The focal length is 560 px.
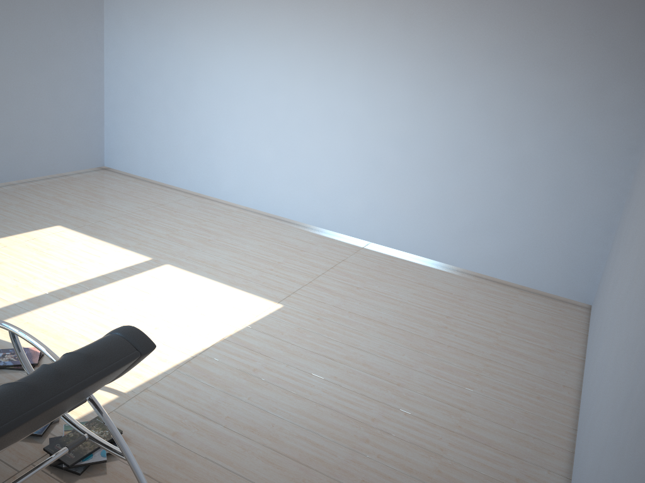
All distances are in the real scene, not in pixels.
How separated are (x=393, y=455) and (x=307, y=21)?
4509mm

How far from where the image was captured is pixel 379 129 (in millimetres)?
5786

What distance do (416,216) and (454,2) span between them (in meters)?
2.07

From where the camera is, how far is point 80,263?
15.7ft

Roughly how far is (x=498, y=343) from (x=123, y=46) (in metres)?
5.73

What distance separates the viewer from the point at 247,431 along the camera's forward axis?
3.05 metres

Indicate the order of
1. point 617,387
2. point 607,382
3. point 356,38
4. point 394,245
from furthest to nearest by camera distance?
point 394,245 > point 356,38 > point 607,382 > point 617,387

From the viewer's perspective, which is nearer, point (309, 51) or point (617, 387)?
point (617, 387)

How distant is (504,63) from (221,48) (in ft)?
10.4

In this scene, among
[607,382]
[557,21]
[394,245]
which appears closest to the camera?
[607,382]

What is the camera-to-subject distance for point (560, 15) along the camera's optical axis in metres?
4.79

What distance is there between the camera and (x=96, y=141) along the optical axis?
749cm

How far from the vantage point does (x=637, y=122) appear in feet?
15.5

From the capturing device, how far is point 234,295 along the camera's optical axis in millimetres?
4574

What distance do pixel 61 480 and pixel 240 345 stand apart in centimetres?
149

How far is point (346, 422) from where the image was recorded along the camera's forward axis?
323 centimetres

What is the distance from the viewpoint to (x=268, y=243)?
5.83 metres

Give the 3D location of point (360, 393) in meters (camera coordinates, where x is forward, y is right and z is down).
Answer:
(3.52, 0.24, 0.96)

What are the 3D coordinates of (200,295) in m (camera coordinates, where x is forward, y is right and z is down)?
(4.50, -0.98, 0.44)

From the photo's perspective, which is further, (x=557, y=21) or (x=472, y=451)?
(x=557, y=21)

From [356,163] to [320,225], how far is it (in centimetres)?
86

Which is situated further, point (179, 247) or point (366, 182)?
point (366, 182)

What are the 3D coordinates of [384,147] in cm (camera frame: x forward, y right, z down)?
(581, 65, -98)
